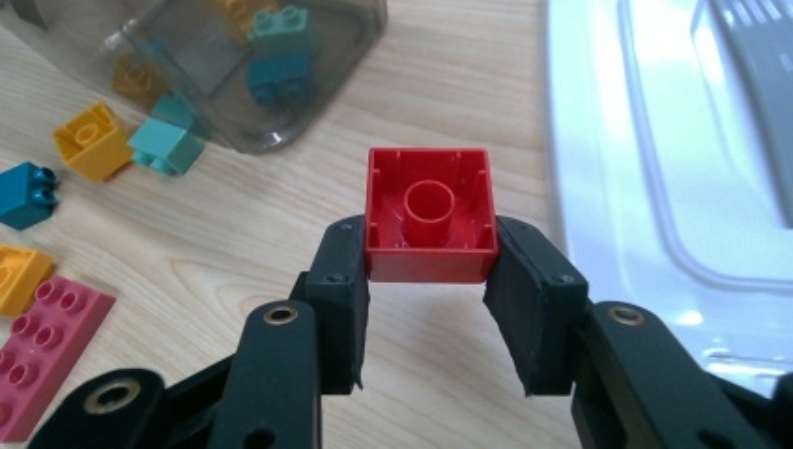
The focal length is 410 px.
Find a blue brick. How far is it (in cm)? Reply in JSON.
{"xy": [28, 201], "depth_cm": 21.2}
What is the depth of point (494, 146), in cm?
18.7
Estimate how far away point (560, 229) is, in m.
0.156
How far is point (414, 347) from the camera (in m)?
0.152
